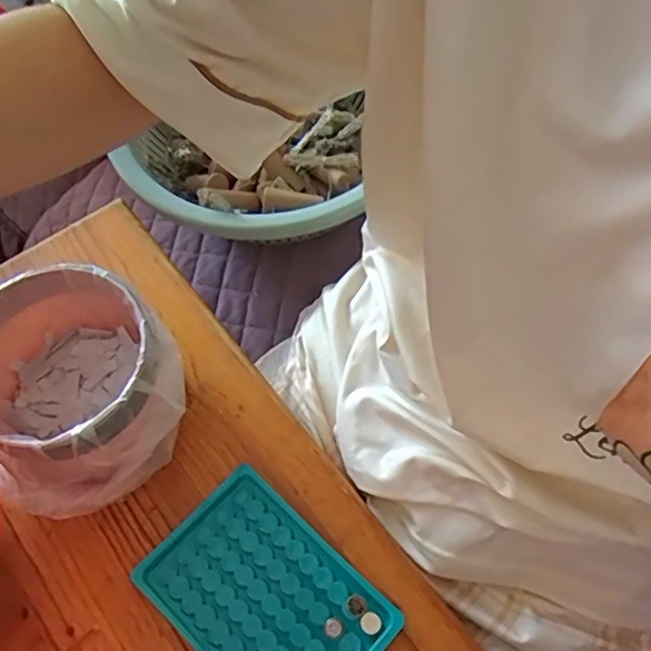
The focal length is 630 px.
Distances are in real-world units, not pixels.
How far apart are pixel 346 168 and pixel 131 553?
0.342 m

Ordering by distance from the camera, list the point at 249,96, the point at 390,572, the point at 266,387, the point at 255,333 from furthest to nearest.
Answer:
the point at 255,333 → the point at 266,387 → the point at 390,572 → the point at 249,96

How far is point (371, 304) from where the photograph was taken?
441 mm

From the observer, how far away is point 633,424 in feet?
0.872

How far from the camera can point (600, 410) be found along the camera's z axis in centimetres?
29.6

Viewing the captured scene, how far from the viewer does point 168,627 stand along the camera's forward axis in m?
0.349

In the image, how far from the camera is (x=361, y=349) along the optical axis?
41.7 centimetres

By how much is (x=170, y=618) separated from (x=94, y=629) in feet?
0.149

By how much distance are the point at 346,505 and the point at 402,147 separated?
212 mm

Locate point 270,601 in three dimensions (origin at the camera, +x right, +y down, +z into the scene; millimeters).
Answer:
(-32, 159, 353)

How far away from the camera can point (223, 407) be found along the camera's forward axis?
0.414 meters

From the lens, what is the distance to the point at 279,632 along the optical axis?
0.345 m

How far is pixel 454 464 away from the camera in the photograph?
0.357 metres

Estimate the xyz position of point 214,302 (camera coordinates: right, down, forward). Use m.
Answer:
(-0.104, -0.021, 0.577)

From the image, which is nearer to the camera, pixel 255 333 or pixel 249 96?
pixel 249 96

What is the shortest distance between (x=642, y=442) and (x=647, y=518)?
7.8 cm

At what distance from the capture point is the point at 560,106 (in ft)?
0.786

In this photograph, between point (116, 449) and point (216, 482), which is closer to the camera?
point (116, 449)

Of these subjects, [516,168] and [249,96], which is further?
[249,96]

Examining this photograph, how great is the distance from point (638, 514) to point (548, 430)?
0.201 ft

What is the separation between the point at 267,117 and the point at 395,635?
0.296 m

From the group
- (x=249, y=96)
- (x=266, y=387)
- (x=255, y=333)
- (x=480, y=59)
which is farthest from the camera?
(x=255, y=333)

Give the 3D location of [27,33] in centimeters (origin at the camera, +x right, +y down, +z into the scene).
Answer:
(-13.9, -13.5, 28.9)
